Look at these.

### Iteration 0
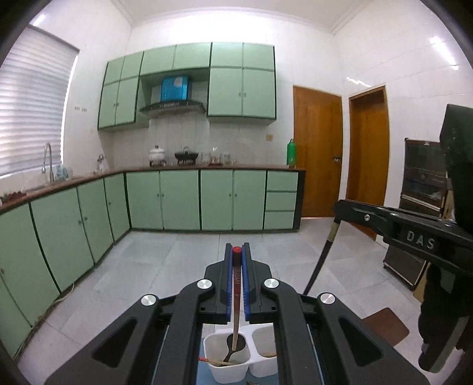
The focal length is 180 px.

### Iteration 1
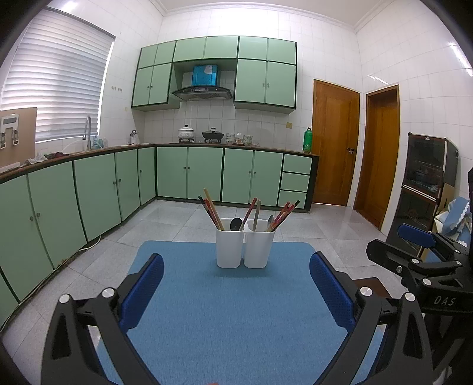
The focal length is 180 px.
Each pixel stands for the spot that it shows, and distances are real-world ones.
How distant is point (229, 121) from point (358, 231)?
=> ~2.35 m
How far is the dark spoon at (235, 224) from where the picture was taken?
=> ~0.49 m
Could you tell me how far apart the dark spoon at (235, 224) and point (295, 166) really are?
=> ~1.88 m
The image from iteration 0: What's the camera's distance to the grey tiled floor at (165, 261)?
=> ~1.51 m
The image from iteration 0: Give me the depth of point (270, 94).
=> ~1.82 m
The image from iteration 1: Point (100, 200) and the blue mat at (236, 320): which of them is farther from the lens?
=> point (100, 200)
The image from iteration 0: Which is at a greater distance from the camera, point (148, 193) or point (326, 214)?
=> point (326, 214)
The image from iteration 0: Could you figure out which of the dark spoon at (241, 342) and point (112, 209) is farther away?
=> point (112, 209)
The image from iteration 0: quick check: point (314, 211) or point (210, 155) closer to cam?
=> point (210, 155)
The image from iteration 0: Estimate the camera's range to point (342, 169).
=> ~2.56 m
